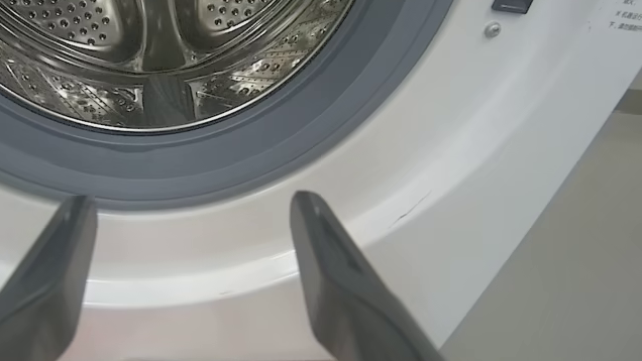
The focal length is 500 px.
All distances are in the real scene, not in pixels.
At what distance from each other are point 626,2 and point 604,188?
0.914 m

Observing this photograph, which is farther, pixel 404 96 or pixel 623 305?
pixel 623 305

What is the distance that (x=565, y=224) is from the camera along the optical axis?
982 millimetres

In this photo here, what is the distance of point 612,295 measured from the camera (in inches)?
33.74

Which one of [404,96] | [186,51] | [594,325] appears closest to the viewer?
[404,96]

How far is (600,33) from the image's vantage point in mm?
296

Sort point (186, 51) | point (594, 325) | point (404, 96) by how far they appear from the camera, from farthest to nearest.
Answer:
point (594, 325) > point (186, 51) > point (404, 96)

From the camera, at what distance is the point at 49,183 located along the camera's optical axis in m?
0.272

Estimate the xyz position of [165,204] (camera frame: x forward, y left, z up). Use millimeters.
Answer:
(311, 99, -17)

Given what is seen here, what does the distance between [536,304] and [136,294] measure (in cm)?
62.5

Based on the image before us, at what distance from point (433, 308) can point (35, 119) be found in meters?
0.341

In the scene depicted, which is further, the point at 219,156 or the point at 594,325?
the point at 594,325

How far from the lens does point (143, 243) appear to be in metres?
0.328

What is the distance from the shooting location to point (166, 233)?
1.077 ft

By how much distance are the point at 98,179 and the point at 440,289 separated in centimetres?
27.8

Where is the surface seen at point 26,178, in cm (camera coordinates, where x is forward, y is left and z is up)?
(26.5, 17.3, -0.1)

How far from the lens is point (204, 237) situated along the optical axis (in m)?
0.341

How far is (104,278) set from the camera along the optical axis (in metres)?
0.336

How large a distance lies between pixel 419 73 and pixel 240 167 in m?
0.118

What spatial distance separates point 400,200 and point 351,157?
0.156 ft

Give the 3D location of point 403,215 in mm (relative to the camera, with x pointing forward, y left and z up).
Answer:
(354, -52, -22)

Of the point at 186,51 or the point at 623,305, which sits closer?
the point at 186,51

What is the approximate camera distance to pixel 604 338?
2.568 ft
